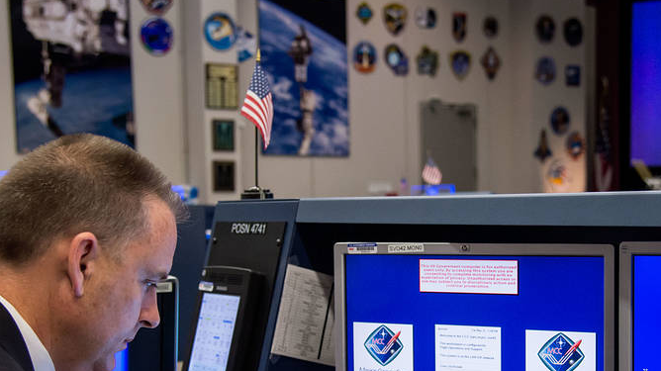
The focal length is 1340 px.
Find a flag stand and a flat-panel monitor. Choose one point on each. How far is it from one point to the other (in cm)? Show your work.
Flag stand: at (256, 128), depth ≈ 256.5 cm
Flat-panel monitor: at (481, 345), depth ≈ 209.3 cm
Offset across the image ≈ 56.1 cm
Depth offset = 256.5 - 209.3 = 47.2 cm
Distance = sqrt(offset across the image^2 + depth offset^2) = sqrt(56.1^2 + 47.2^2) = 73.3 cm
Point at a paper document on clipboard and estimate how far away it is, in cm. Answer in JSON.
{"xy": [305, 318], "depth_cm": 236.3}
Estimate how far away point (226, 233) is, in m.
2.50
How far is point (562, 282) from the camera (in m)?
2.02
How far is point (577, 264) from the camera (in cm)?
200.1
